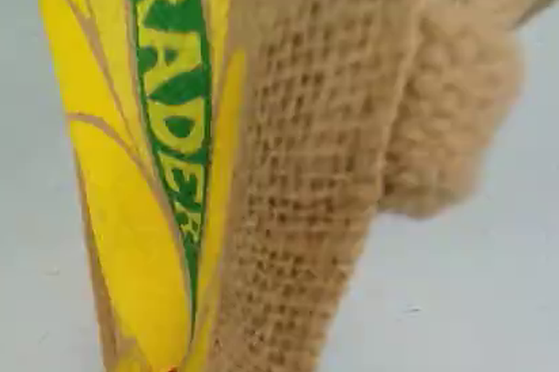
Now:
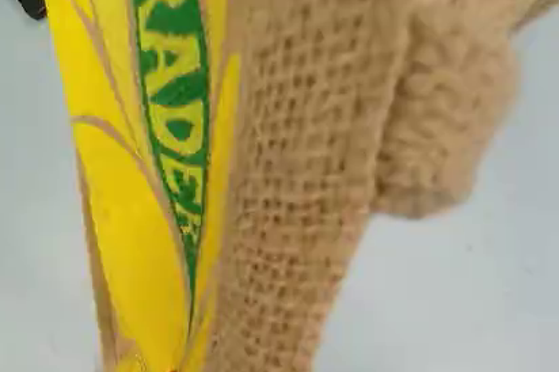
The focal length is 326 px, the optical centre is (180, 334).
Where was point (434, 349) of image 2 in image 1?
out of view
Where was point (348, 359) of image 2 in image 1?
out of view
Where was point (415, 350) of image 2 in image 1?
out of view
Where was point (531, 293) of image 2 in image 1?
out of view
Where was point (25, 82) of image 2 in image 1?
out of view
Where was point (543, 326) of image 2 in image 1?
out of view
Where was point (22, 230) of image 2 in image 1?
out of view
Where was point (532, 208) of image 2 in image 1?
out of view
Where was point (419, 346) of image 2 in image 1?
out of view
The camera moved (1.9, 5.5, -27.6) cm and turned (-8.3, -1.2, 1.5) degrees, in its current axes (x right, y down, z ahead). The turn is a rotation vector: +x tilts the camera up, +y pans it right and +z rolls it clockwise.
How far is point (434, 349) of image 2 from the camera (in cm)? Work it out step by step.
Same point in image 1: out of view, so can't triangulate
Depth ≈ 95.0 cm
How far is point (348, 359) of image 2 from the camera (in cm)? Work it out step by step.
Same point in image 1: out of view, so can't triangulate
Depth ≈ 96.8 cm
